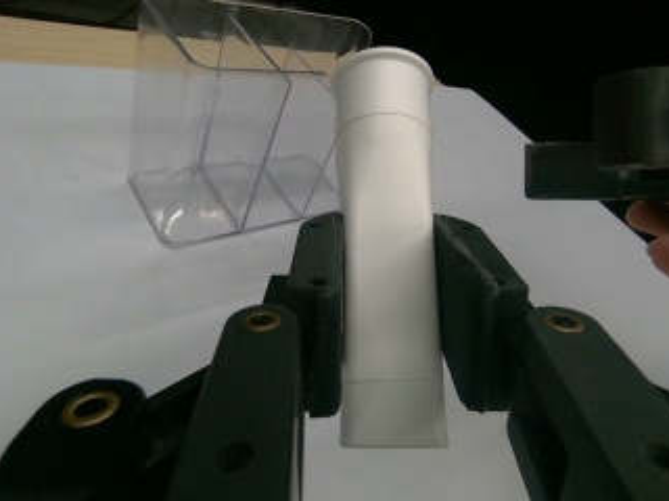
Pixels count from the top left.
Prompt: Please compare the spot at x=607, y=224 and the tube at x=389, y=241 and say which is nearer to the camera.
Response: The tube at x=389, y=241.

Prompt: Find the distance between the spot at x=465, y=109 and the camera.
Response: 52.0 cm.

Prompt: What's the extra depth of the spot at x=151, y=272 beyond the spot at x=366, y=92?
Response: 12.5 cm.

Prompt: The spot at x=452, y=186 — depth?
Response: 38.6 cm.

